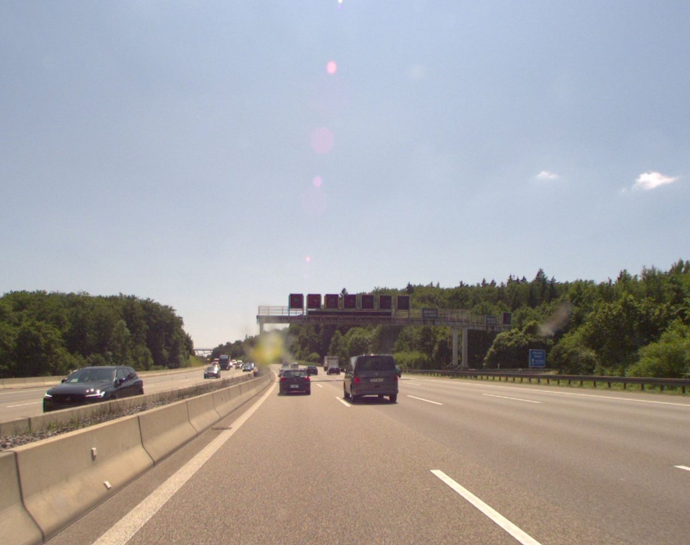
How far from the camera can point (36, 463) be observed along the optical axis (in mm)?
4328

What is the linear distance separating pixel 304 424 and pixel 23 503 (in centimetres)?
926

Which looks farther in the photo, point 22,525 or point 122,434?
point 122,434

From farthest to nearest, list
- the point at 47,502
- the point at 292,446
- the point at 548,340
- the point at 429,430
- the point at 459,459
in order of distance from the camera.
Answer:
the point at 548,340, the point at 429,430, the point at 292,446, the point at 459,459, the point at 47,502

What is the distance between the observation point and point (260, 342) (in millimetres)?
53414

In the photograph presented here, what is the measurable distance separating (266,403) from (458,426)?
10.3 meters

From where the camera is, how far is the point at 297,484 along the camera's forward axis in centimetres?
621

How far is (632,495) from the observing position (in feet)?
19.0

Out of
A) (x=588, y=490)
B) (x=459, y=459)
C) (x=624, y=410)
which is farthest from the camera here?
(x=624, y=410)

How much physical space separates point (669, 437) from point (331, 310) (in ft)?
148

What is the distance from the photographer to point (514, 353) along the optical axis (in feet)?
246

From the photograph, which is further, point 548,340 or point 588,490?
point 548,340

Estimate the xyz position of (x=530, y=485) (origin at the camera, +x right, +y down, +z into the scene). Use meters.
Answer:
(2.27, 2.60, 6.24)

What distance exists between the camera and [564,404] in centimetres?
1859

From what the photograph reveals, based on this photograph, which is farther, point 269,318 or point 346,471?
point 269,318

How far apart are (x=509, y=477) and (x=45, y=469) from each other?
5.66 metres

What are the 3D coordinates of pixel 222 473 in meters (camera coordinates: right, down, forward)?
(-1.78, 2.83, 6.90)

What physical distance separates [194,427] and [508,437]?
22.0 ft

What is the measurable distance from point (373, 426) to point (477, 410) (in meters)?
5.73

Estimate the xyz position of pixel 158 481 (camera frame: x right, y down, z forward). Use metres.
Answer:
(-2.52, 2.75, 6.33)

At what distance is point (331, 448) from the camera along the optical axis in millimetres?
8992

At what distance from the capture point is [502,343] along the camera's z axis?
251ft

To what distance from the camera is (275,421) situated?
13.6 m
